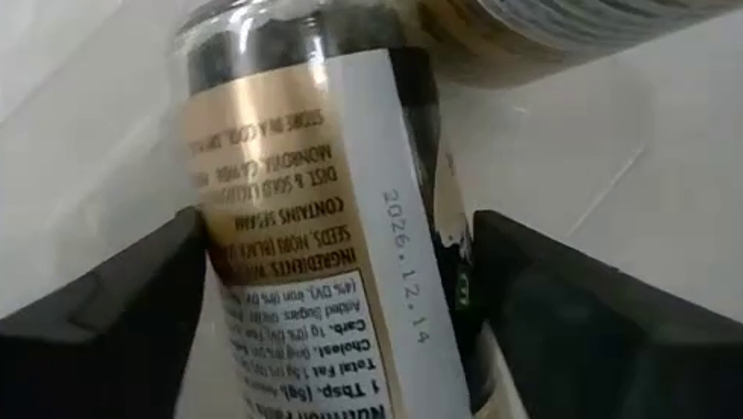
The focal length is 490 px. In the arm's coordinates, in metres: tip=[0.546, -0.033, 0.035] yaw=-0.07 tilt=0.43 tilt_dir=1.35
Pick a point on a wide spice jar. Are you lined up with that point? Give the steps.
Wide spice jar: at (320, 161)
Spot straight below the gripper: (344, 235)
Offset right in the picture ≈ -0.008 m
Offset up in the picture ≈ 0.014 m
Picture right, in the arm's axes = (cos(yaw), sin(yaw)) = (cos(-0.07), sin(-0.07)) = (0.998, -0.070)
Picture up, in the arm's axes = (-sin(yaw), cos(yaw)) = (0.070, 0.998)
Move = offset right · picture right + offset up · picture up = -0.008 · (0.998, -0.070) + 0.014 · (0.070, 0.998) = (-0.007, 0.015) m
Goal = tip + move = (0.546, -0.033) + (-0.007, 0.015) = (0.539, -0.018) m
Length of the move = √((-0.007)² + 0.015²) = 0.017 m
Lined up (within 0.02 m)? 0.017 < 0.02, so yes
